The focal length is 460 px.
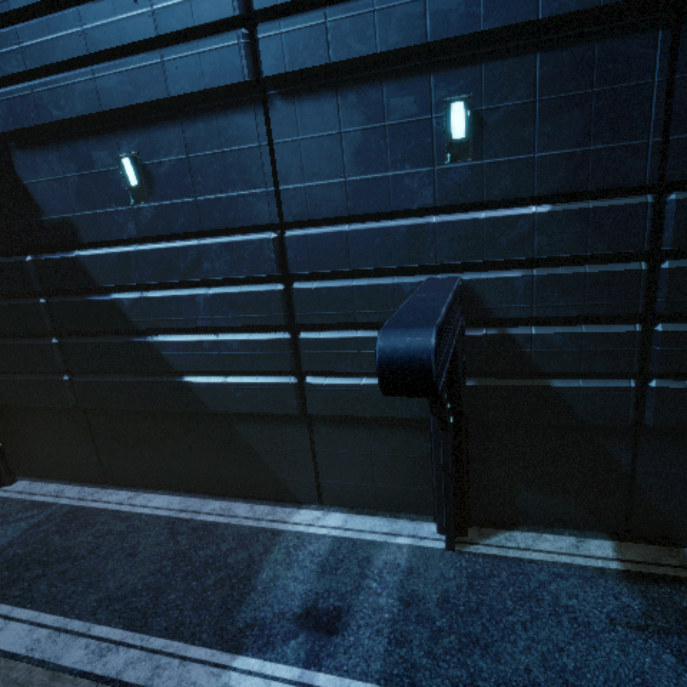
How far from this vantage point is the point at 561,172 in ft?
22.7

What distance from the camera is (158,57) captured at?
26.7ft

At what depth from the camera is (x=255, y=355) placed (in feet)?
30.2

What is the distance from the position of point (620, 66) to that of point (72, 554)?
12.8 m

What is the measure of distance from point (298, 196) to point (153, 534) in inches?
299

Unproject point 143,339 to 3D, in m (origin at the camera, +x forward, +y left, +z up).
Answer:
(9.99, 4.30, 0.05)

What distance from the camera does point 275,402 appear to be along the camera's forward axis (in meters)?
9.39

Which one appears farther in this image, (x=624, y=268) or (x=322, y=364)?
(x=322, y=364)

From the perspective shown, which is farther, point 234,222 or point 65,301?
point 65,301

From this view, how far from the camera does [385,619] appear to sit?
7.02m

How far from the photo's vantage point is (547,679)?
5825 mm

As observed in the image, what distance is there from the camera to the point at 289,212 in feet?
27.5

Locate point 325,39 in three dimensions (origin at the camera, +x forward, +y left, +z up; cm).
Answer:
(722, 26, 464)

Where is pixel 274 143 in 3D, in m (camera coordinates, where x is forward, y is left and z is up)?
(8.13, 1.20, 3.45)

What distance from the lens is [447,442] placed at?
7.69 meters

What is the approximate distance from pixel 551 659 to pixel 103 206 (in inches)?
437

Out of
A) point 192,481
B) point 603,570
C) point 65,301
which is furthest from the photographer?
point 192,481

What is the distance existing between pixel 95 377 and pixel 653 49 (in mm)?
11922

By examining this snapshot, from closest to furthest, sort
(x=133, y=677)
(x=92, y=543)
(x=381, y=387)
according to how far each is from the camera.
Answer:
(x=381, y=387) → (x=133, y=677) → (x=92, y=543)

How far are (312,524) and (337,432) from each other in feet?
6.63

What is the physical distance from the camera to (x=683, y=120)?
6.30m

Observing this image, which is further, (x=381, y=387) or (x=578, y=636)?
(x=578, y=636)

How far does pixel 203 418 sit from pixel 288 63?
7.16 meters
